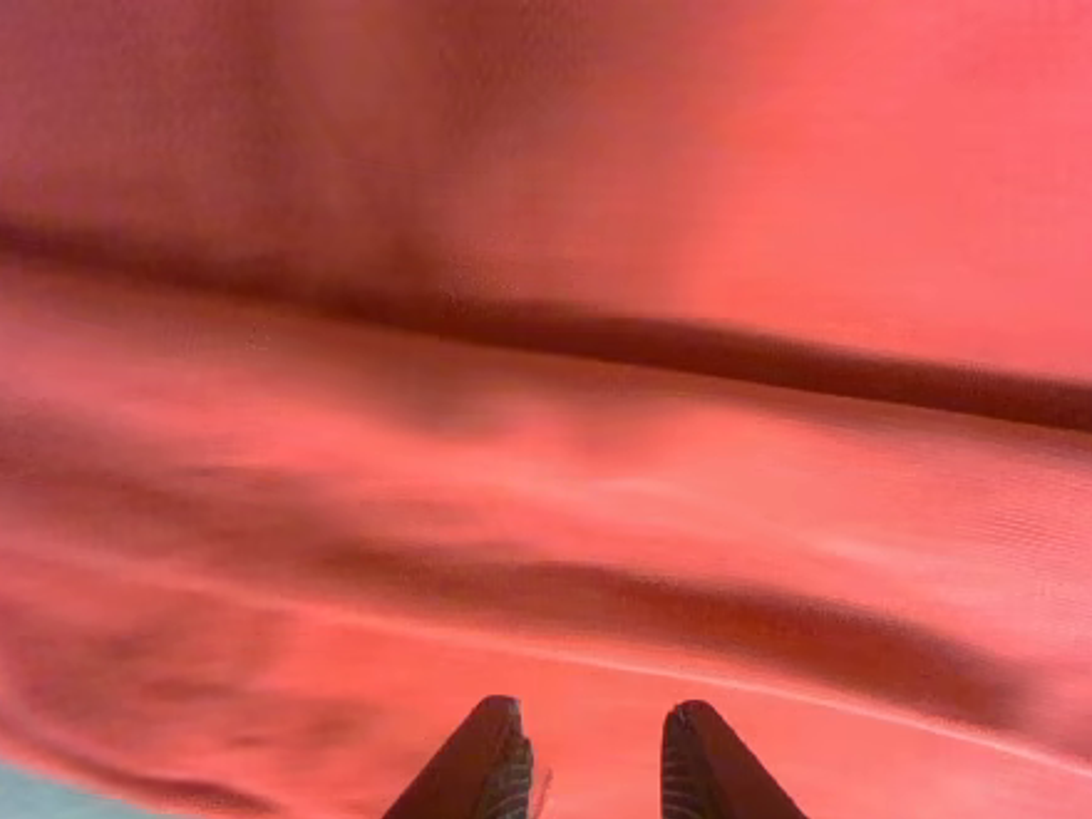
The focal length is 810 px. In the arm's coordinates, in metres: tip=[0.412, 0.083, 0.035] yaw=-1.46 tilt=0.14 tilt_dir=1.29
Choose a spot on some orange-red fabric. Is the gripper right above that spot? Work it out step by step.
Orange-red fabric: pixel (219, 524)
Where the gripper would land: (625, 559)
Error right in the picture ~ -0.073 m
Error up in the picture ~ 0.000 m
Picture right, in the arm's axes = (cos(yaw), sin(yaw)) = (cos(-1.46), sin(-1.46)) = (0.111, -0.994)
Picture up, in the arm's axes = (-sin(yaw), cos(yaw)) = (0.994, 0.111)
Move = error right * picture right + error up * picture up = -0.073 * (0.111, -0.994) + 0.000 * (0.994, 0.111) = (-0.008, 0.073) m
Goal = tip + move = (0.412, 0.083) + (-0.008, 0.073) = (0.404, 0.156) m
Length of the move = sqrt((-0.008)**2 + 0.073**2) = 0.073 m
Lined up (within 0.02 m)? 0.073 >= 0.02, so no
